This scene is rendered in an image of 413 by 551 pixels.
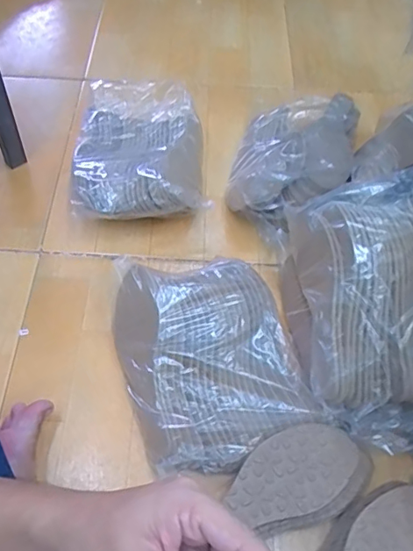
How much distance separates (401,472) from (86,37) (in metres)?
0.971

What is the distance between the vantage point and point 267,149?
0.749 meters

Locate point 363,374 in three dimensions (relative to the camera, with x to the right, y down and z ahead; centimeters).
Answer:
(16.5, 10.4, 54.2)

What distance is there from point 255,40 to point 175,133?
1.206 ft

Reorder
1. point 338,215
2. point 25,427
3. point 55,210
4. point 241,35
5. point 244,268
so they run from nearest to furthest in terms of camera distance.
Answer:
1. point 25,427
2. point 338,215
3. point 244,268
4. point 55,210
5. point 241,35

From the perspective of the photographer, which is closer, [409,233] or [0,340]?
[409,233]

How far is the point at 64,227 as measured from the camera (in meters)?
0.720

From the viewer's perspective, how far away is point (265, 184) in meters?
0.661

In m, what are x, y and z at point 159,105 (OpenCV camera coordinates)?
(-0.082, -0.290, 0.834)

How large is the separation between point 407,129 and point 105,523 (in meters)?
0.629

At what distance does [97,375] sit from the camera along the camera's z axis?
598 mm

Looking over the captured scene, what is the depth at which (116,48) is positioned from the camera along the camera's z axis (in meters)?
0.973

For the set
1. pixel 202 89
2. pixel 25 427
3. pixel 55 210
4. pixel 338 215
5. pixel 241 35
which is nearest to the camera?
pixel 25 427

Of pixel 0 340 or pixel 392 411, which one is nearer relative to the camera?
pixel 392 411

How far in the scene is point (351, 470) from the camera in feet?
1.725

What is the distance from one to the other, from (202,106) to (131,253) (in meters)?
0.336

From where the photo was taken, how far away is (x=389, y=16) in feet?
3.624

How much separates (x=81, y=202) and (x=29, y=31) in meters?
0.522

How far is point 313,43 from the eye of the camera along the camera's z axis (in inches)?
40.62

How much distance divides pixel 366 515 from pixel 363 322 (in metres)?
0.188

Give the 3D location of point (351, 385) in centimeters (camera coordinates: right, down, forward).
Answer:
(15.3, 11.8, 54.6)

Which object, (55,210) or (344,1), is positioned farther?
(344,1)

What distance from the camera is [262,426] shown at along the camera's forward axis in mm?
548
